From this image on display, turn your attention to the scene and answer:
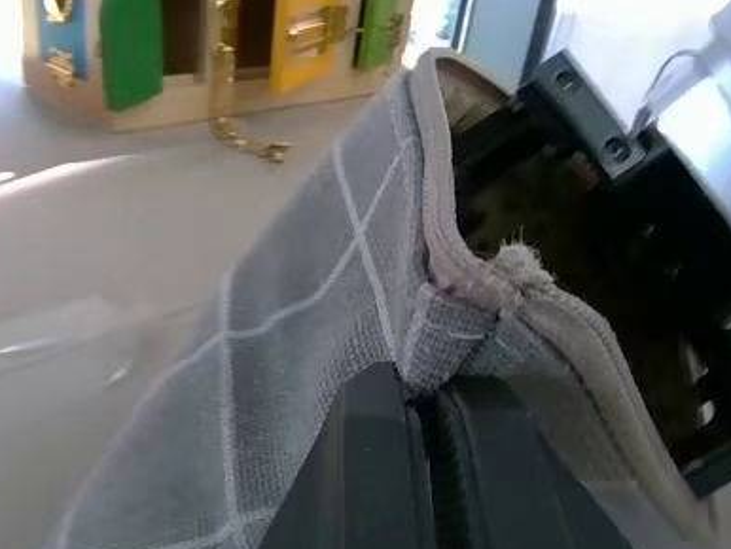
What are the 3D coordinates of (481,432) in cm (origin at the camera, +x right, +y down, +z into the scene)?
(1.2, 1.6, 7.4)

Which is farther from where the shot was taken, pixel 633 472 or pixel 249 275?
pixel 249 275

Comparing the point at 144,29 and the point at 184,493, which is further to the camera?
the point at 144,29

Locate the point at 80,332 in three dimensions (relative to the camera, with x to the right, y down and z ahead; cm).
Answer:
(-11.1, 2.3, 28.6)

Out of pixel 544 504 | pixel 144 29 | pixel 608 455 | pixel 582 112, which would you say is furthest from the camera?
pixel 144 29

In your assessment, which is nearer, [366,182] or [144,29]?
[366,182]

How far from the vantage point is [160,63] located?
493 mm

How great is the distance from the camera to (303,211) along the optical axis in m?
0.151

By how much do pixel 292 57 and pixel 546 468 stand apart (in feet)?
1.711

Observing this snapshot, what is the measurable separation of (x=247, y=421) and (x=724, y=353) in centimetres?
9.7

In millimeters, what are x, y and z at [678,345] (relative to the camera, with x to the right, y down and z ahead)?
(66, 15, 158)

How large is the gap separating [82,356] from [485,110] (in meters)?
0.184

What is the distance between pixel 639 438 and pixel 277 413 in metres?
0.054

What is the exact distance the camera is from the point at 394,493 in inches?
2.58

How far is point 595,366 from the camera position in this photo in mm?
93

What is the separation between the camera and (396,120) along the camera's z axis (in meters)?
0.139

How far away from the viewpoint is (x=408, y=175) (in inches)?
4.91

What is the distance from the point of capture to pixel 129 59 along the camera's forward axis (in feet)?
1.559

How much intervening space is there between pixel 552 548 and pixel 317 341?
0.216 feet

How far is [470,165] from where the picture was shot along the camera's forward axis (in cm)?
15.3

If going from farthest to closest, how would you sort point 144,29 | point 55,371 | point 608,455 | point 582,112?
point 144,29 → point 55,371 → point 582,112 → point 608,455

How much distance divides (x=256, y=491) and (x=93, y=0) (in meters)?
0.440

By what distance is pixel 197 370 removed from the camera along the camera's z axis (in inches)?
5.48
